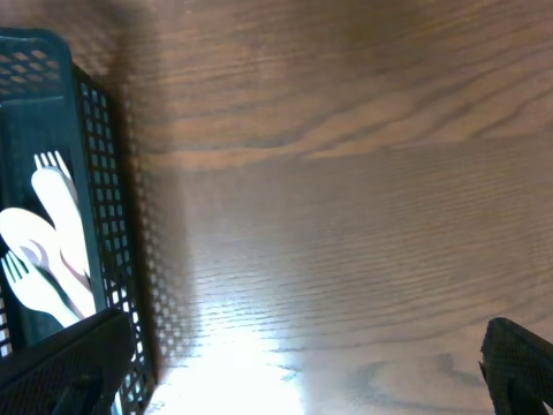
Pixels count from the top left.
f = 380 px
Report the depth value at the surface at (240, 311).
about 32.2 centimeters

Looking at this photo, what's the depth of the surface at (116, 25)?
about 32.1 centimeters

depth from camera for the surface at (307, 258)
about 31.7 centimeters

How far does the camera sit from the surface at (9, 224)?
about 30.5 centimeters

